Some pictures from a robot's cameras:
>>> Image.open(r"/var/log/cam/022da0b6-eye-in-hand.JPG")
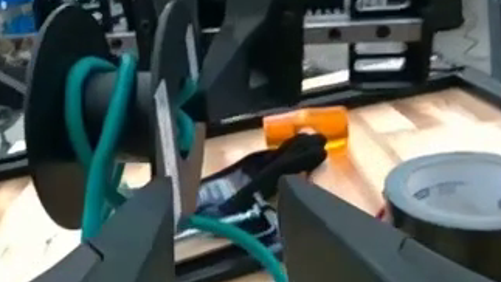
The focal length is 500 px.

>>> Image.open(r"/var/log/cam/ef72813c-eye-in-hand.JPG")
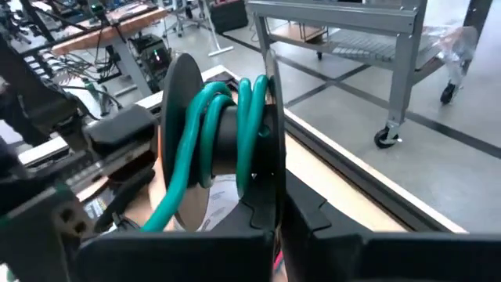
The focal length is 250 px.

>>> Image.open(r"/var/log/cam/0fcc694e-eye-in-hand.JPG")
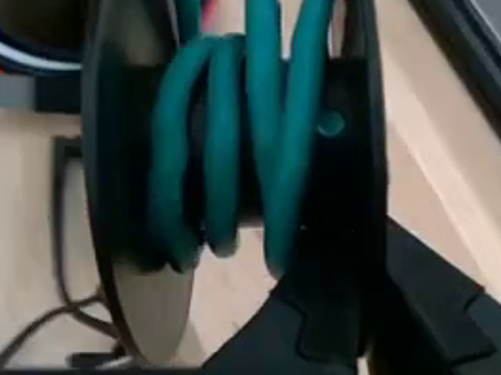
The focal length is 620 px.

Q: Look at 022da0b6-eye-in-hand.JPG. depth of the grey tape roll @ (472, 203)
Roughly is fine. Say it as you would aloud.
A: Forty centimetres
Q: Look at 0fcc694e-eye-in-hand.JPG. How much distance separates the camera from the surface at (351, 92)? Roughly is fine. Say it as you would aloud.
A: Nine centimetres
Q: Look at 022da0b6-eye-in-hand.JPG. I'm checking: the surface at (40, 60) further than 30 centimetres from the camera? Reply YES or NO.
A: NO
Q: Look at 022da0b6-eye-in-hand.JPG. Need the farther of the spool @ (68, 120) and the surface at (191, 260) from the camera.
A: The surface at (191, 260)
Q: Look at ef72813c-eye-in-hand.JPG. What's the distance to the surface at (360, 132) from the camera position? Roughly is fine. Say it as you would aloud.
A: One hundred fifty-five centimetres
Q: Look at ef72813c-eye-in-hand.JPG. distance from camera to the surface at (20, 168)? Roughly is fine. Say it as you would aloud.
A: Twelve centimetres
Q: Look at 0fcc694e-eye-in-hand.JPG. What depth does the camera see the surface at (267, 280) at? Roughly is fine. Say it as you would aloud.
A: Twenty-six centimetres
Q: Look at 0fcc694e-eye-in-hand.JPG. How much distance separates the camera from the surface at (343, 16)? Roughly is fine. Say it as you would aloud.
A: Ten centimetres
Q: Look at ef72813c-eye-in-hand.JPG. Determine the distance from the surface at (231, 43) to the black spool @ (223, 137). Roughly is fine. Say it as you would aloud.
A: Three hundred sixty-six centimetres
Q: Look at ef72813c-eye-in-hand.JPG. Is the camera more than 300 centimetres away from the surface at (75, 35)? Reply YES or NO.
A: NO
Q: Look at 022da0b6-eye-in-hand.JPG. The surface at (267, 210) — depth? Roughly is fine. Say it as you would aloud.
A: Forty-nine centimetres
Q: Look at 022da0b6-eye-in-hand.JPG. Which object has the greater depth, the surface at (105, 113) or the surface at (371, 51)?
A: The surface at (371, 51)
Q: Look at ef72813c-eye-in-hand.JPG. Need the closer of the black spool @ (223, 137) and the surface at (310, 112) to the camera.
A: The black spool @ (223, 137)
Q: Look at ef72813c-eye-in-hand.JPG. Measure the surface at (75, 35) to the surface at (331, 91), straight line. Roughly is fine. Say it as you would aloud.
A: One hundred ninety-one centimetres
